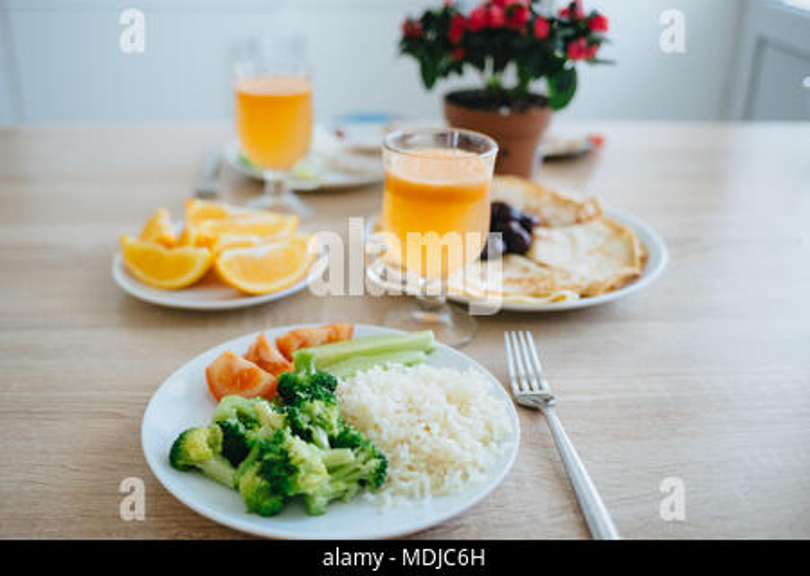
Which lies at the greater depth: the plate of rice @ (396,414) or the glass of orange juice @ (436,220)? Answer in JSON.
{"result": "glass of orange juice"}

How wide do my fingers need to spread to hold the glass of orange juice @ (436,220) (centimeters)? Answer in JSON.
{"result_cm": 8.5}

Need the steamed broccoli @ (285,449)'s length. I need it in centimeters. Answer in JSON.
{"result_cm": 12.7}

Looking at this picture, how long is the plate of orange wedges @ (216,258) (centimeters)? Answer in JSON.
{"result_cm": 17.4}

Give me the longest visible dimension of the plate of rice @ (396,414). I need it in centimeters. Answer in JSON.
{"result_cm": 23.6}

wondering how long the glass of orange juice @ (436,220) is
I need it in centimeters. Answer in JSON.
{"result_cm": 16.5}

